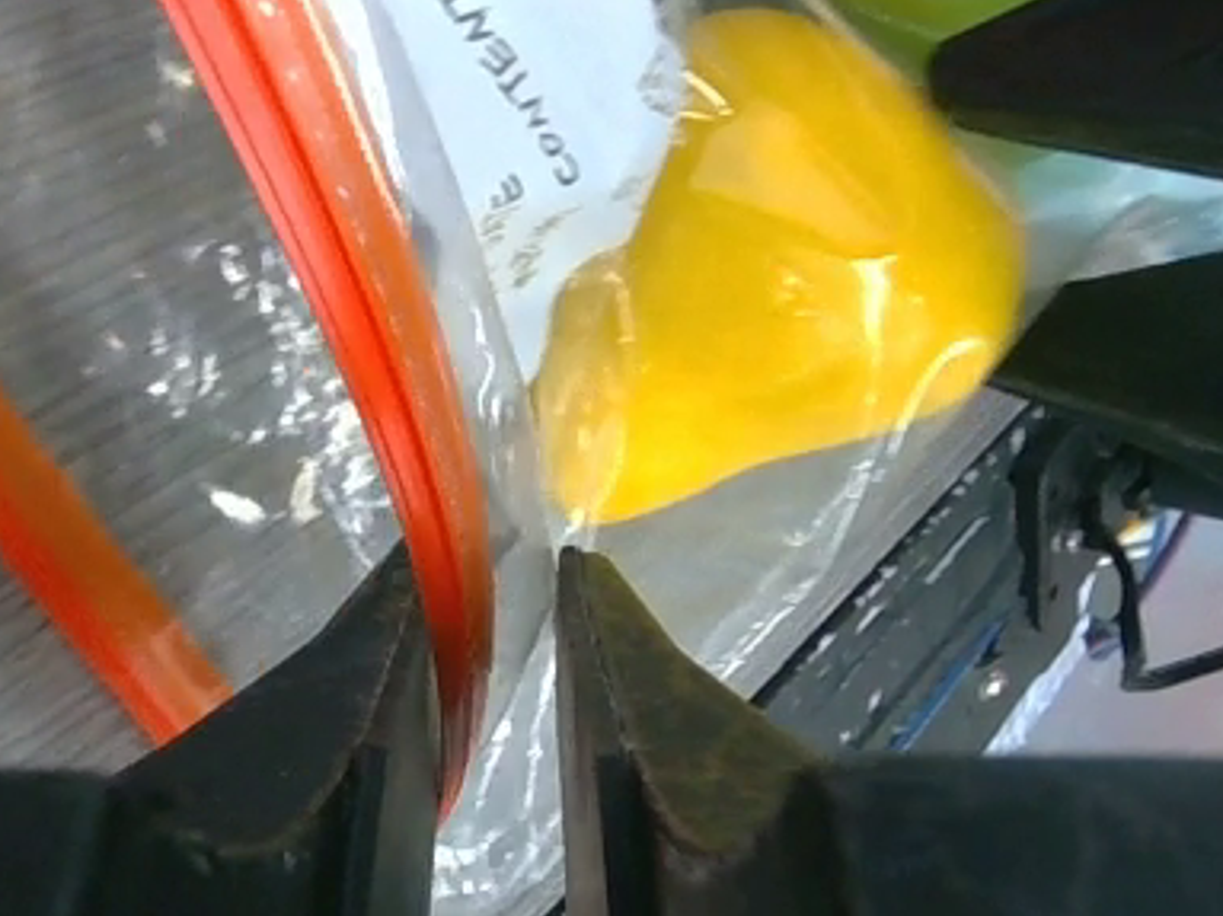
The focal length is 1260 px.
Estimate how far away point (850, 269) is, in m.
0.17
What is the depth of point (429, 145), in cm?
12.2
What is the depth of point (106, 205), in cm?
15.5
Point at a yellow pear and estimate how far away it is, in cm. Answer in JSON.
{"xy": [809, 292], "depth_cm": 17.5}
